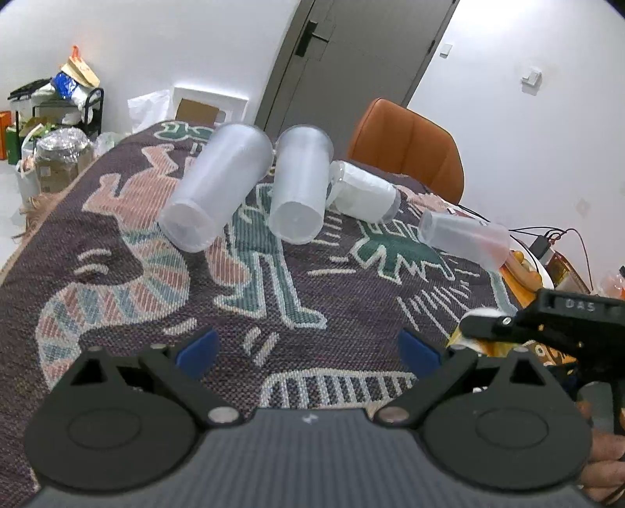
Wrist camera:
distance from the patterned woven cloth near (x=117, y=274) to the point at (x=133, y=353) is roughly 7.4 cm
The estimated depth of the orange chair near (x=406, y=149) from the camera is 86.6 cm.
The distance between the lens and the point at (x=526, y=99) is 81.6 cm.
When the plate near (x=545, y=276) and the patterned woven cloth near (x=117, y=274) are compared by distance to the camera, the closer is the patterned woven cloth.
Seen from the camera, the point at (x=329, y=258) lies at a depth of 31.5 cm.
